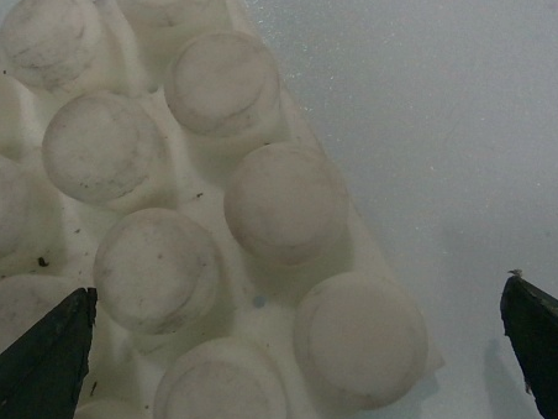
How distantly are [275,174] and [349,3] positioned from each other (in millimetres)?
72

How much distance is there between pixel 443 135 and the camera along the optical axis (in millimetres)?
140

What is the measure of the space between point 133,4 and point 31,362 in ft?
0.282

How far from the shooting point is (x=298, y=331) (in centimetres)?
10.3

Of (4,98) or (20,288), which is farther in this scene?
(4,98)

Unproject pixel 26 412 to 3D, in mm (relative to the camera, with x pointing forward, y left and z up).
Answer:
(73, 39, -31)

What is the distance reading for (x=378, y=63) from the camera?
0.144 m

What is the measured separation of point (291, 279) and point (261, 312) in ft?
0.035

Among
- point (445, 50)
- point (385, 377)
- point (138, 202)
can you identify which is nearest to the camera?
point (385, 377)

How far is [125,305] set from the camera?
0.102 metres

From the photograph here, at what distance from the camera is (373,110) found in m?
0.141

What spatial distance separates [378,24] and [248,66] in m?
0.056

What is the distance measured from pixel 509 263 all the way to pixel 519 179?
0.90 inches

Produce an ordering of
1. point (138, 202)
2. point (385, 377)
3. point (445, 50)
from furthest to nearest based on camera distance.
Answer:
point (445, 50), point (138, 202), point (385, 377)

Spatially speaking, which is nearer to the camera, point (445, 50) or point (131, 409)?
point (131, 409)

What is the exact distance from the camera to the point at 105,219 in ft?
0.406

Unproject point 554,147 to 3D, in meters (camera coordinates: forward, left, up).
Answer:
(0.139, -0.074, 0.017)

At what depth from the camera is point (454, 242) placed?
0.134 metres

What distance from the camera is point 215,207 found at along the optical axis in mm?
125

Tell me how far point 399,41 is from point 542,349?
0.300 feet

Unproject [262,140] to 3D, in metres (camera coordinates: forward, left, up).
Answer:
(0.122, 0.004, 0.017)

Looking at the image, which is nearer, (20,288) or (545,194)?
(20,288)

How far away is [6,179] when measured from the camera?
111 mm
